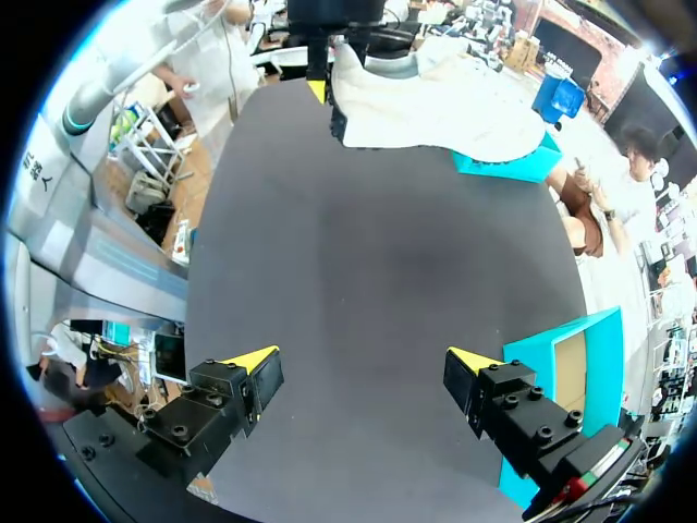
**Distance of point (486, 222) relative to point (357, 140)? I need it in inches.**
Roughly 14.4 inches.

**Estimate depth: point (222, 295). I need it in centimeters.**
About 39.3 centimeters.

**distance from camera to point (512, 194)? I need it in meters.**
About 0.486 meters from the camera.

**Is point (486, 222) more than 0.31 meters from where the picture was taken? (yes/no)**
yes

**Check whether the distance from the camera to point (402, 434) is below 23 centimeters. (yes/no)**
no

